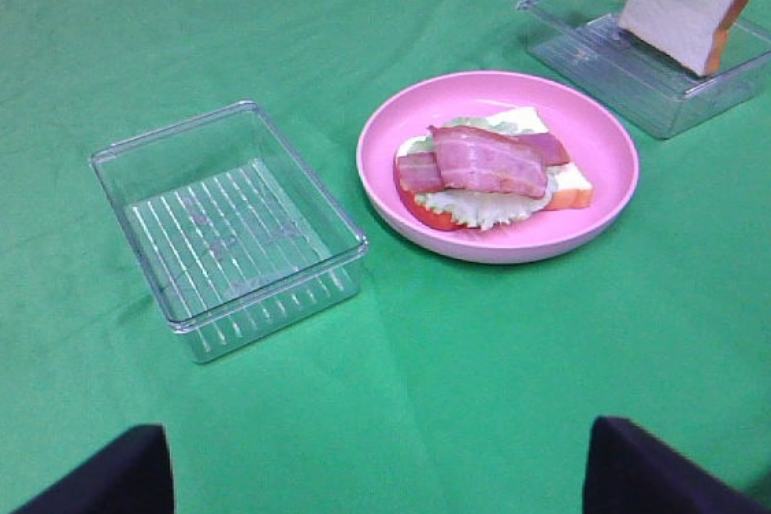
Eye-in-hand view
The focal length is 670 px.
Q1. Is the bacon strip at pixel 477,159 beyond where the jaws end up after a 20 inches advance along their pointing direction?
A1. nope

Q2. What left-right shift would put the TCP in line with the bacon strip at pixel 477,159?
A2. 0.076 meters right, approximately.

